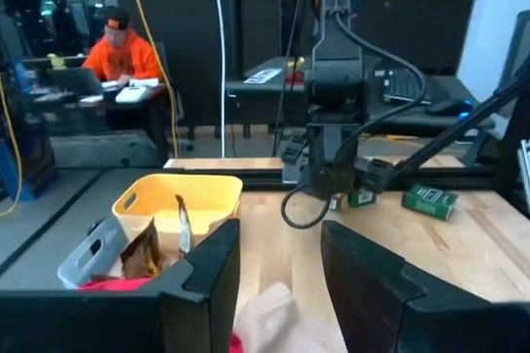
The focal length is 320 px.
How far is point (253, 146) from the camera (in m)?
3.25
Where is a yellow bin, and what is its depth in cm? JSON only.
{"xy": [209, 192], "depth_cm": 62.8}
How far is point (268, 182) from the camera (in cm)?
73.7
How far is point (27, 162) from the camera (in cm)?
271.9
